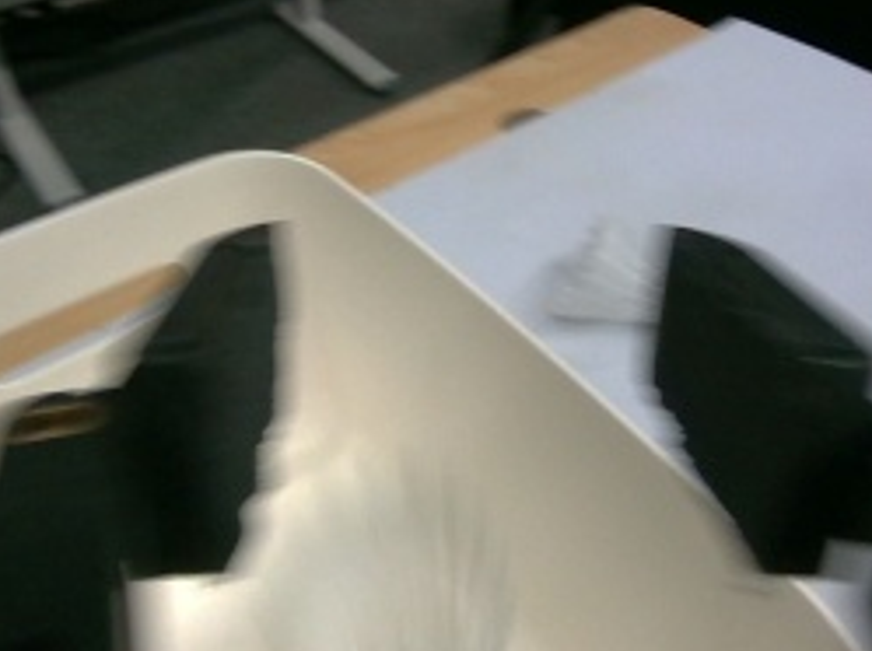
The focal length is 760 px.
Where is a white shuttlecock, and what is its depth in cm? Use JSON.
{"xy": [607, 278], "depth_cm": 38.4}
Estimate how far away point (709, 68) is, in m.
0.619
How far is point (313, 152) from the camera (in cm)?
57.0
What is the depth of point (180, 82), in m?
1.842
